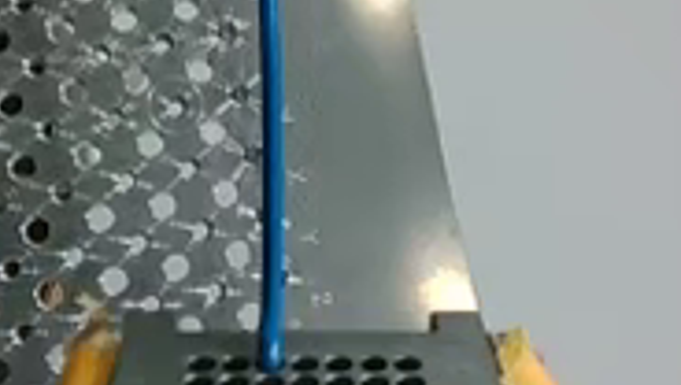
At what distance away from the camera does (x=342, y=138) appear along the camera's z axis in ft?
1.170

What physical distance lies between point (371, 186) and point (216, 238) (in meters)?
0.053

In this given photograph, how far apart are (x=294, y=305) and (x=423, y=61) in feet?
0.294

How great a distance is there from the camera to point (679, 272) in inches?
15.46

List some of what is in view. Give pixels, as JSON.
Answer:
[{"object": "blue cable", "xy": [268, 79]}]

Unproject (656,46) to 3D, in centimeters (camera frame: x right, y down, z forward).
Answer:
(10.8, -5.0, 39.1)

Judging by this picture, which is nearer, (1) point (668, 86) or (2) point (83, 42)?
(2) point (83, 42)

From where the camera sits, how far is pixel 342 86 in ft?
1.174

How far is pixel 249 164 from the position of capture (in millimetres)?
350

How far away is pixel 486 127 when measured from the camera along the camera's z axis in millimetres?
377

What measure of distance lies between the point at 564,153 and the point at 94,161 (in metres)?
0.158

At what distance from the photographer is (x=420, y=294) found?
1.175 feet

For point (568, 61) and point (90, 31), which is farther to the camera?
point (568, 61)

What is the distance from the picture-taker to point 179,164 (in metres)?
0.347

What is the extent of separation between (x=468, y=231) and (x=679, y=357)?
88 millimetres

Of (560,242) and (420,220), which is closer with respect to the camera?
(420,220)

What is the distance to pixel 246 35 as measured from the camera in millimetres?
353

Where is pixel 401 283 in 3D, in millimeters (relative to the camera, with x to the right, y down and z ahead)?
(20, 29, 357)
